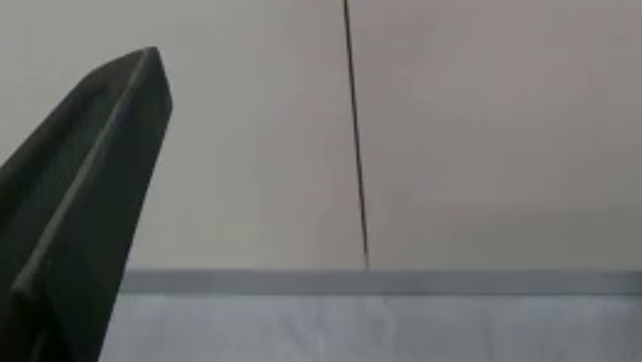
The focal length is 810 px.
Pixel (13, 30): more than 140 centimeters from the lens or not? (Y/N)
N
What is the depth value of pixel (239, 240)?
78.5 centimeters
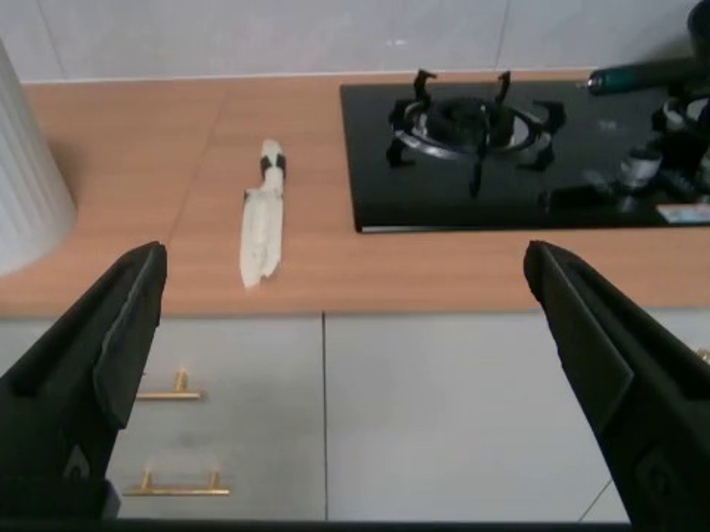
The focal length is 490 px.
Pixel (525, 305): more than 30 centimeters from the lens or not? (Y/N)
Y
What is the depth value of the knife @ (264, 228)?
47.4 centimeters
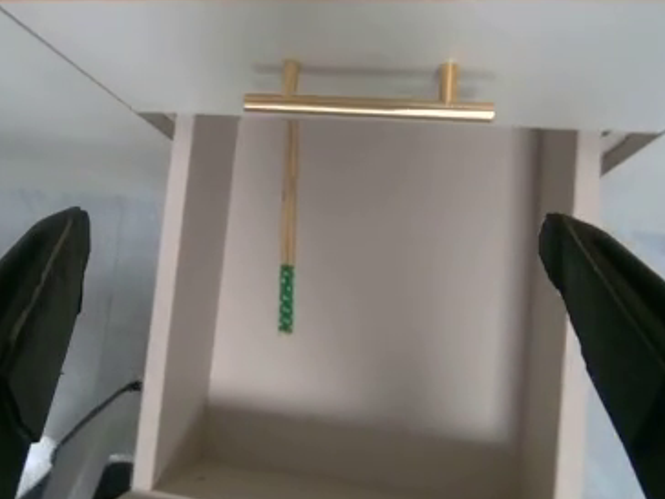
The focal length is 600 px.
The chopstick @ (287, 227): more than 40 centimeters from the lens or not? (Y/N)
Y
What is the depth value of the open drawer @ (424, 355)?
62.6 centimeters
